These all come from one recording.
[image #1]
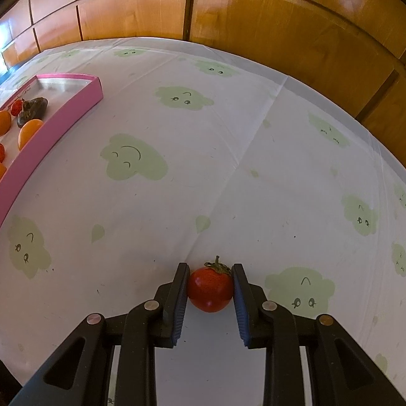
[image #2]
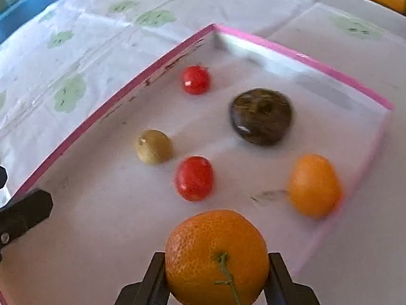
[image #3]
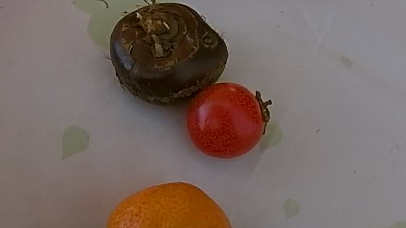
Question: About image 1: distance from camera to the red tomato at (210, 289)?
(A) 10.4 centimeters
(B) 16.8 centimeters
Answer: (A) 10.4 centimeters

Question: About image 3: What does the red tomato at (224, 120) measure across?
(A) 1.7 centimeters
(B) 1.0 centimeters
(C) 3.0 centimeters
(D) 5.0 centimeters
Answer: (C) 3.0 centimeters

